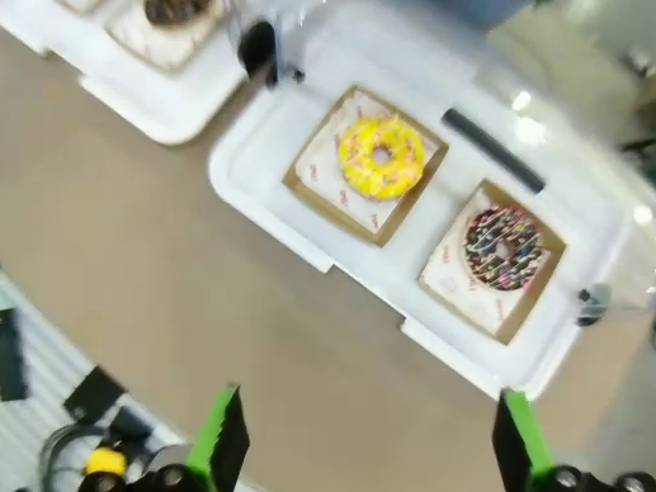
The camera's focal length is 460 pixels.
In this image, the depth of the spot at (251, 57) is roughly 19 in.
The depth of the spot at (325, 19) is 21 in.
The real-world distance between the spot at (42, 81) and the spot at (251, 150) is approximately 13 in.
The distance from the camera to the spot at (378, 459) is 19 in.
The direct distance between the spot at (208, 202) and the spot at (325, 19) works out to 10 in.
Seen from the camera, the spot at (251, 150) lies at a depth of 20 in.
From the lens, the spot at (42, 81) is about 20 in away.
